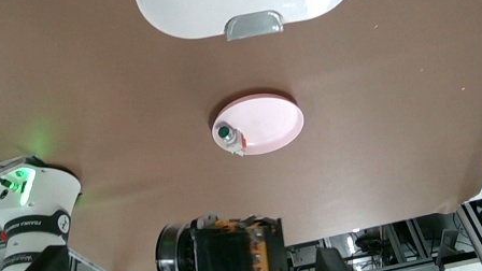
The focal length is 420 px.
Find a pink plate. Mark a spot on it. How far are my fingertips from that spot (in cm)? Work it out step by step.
Where the fingertips would meet: at (192, 269), depth ≈ 16.4 cm
Pink plate: at (269, 118), depth ≈ 82.7 cm
Ahead = object depth - fingertip depth = 82.7 - 16.4 = 66.3 cm
Right of the fingertips ≈ 11.1 cm
Down from the fingertips ≈ -4.9 cm
Straight-line distance = sqrt(ahead^2 + right^2 + down^2) = sqrt(66.3^2 + 11.1^2 + (-4.9)^2) = 67.4 cm
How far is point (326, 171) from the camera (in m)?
1.03
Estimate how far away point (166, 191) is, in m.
1.02
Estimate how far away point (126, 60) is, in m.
0.69
